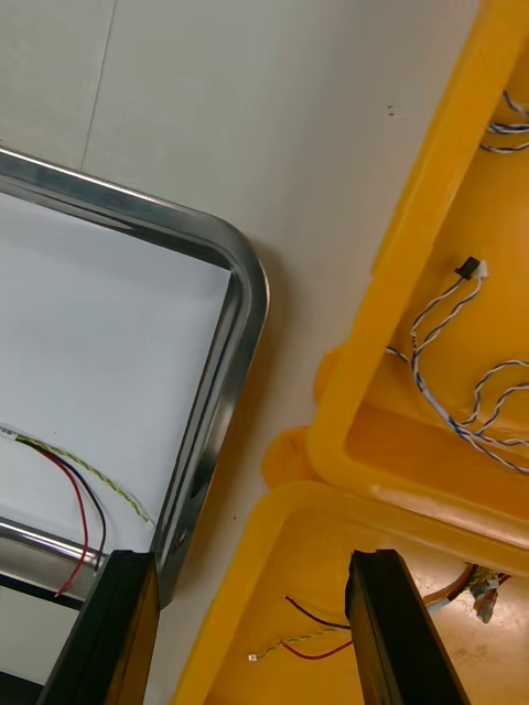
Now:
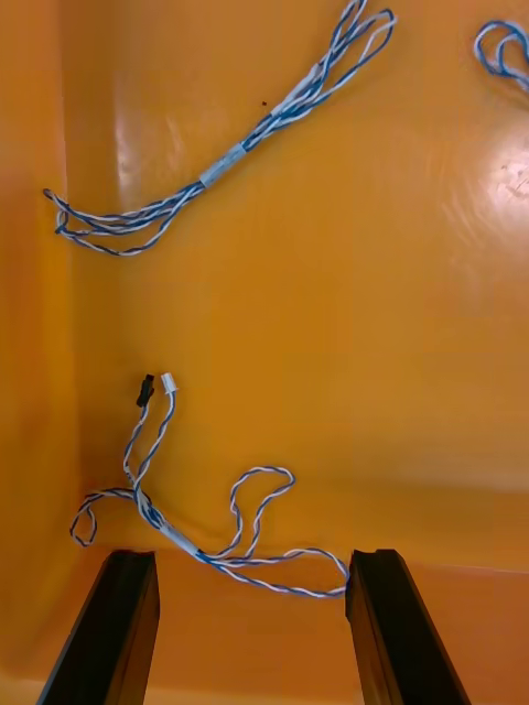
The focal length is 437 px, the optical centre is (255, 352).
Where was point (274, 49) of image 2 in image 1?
out of view
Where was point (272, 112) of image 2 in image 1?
out of view
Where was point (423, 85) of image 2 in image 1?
out of view
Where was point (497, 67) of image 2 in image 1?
out of view
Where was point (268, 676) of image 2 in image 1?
out of view
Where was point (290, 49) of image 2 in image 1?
out of view
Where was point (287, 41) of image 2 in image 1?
out of view
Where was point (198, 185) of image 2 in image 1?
out of view
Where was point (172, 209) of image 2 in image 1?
out of view
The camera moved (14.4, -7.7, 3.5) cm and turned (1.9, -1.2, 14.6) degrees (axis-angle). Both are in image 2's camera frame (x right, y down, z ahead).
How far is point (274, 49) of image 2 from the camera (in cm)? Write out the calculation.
Same point in image 1: out of view, so can't triangulate
Estimated depth ≈ 15.2 cm
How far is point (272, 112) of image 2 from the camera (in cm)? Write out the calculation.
Same point in image 1: out of view, so can't triangulate
Estimated depth ≈ 15.6 cm
